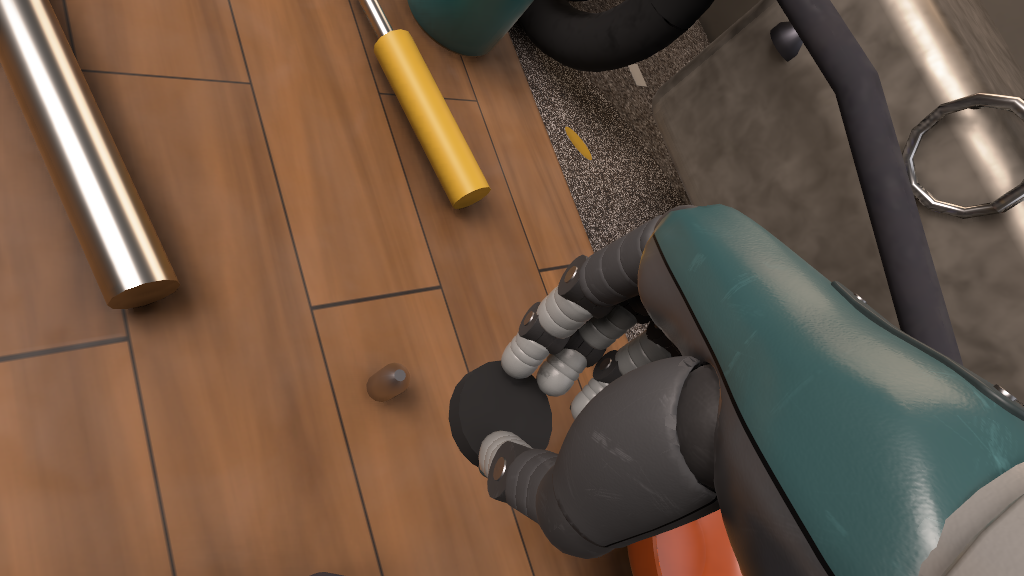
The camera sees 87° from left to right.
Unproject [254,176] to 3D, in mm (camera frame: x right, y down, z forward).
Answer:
(-141, -61, 298)

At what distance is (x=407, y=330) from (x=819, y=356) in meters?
0.258

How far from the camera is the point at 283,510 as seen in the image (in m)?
0.249

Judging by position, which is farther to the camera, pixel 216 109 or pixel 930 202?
pixel 930 202

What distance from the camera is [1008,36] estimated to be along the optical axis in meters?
1.686

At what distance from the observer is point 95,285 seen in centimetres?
24.1

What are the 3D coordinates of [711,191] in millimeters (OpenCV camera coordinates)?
(466, -225, 1271)

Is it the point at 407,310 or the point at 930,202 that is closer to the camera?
the point at 407,310

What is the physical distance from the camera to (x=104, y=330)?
237mm

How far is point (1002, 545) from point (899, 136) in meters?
1.157

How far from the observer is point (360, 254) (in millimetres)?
316

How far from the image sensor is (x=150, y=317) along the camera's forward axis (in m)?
0.248

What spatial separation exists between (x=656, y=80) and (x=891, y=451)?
7.306 ft

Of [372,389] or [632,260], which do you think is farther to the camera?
[372,389]

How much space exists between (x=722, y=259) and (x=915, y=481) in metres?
0.054

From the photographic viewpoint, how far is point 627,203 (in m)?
1.707

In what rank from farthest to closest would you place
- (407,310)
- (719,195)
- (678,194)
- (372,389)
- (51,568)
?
(678,194)
(719,195)
(407,310)
(372,389)
(51,568)

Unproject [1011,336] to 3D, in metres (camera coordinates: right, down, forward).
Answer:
(0.815, 0.079, 0.889)

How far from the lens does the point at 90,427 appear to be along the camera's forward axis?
0.223 metres

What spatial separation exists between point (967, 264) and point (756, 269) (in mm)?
1091

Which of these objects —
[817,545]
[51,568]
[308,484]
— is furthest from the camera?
[308,484]

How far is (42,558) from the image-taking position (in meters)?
0.202

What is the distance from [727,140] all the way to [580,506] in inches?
49.73
